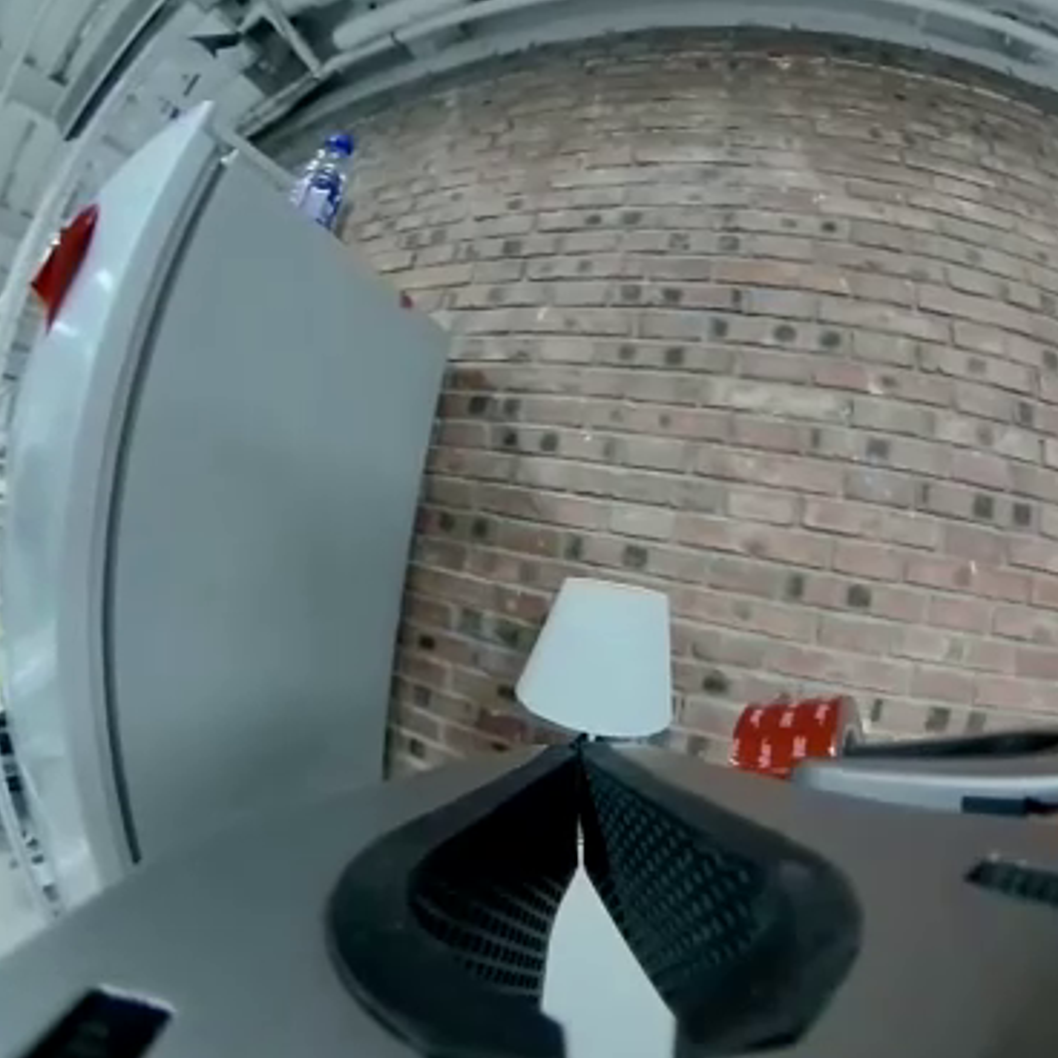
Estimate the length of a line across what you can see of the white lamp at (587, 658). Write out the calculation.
Real span ≈ 17.6 cm
Endpoints: (530, 658), (668, 658)
Span in the image = 668 - 530 = 138 px
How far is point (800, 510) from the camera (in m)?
0.642
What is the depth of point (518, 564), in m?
0.766
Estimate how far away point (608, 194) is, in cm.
75.8
